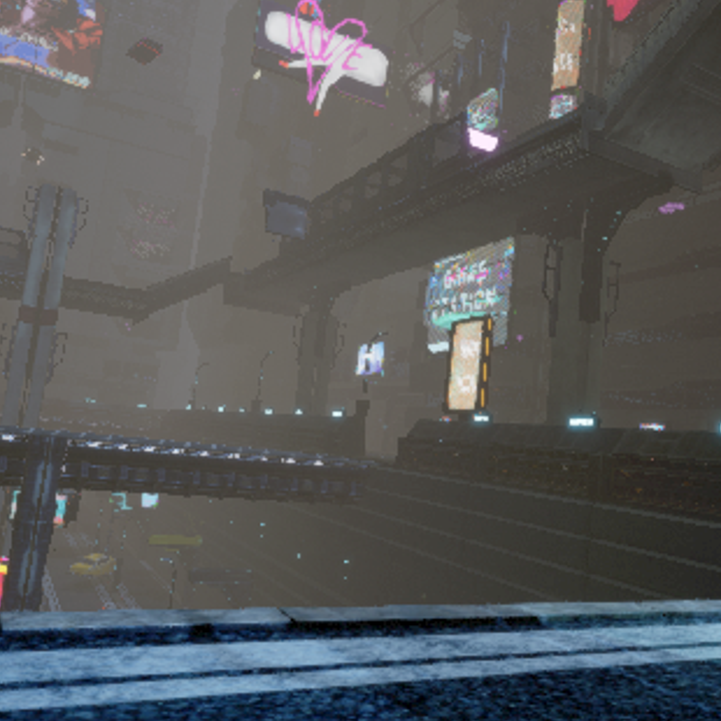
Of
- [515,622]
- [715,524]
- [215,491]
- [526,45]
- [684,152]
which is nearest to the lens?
[515,622]

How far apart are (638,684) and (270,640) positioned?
1616 mm

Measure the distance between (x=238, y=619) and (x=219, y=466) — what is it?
26.7 metres

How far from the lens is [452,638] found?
12.1 feet

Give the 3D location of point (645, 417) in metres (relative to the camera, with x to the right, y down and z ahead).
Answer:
(12.84, 2.53, 32.49)

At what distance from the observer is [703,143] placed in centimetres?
2400

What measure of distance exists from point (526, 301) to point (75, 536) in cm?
5832

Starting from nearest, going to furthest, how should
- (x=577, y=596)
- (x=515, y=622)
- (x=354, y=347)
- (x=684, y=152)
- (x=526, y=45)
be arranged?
(x=515, y=622), (x=577, y=596), (x=684, y=152), (x=526, y=45), (x=354, y=347)

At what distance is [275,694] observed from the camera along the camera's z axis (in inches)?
104

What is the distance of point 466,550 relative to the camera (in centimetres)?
2516

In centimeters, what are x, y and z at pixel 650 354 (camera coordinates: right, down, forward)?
(1318, -28, 3276)

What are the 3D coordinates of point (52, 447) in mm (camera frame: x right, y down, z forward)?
(-10763, 3053, 27266)

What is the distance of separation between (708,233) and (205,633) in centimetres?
3216

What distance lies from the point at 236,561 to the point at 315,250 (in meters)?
19.8

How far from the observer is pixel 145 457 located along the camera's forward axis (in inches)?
1118

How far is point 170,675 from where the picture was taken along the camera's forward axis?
2761 mm

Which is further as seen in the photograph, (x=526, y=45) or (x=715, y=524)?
(x=526, y=45)

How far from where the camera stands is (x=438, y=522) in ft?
88.5

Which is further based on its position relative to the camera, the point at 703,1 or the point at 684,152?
the point at 684,152

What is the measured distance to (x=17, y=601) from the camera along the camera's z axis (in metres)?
26.6

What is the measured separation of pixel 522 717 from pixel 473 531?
23031mm

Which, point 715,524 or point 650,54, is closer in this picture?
point 715,524

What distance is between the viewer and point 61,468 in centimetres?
2832
